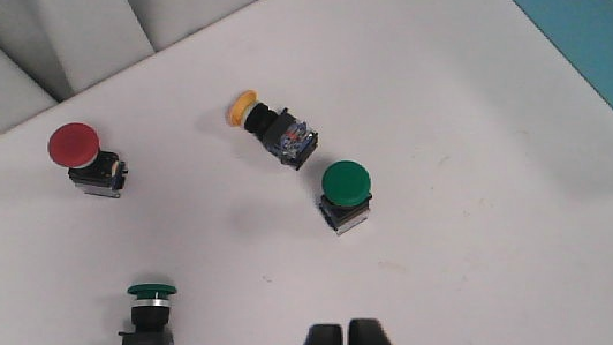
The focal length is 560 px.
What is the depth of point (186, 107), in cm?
54.8
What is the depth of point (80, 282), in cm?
48.9
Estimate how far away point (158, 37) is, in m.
0.56
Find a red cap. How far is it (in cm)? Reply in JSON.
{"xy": [74, 148], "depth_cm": 44.9}
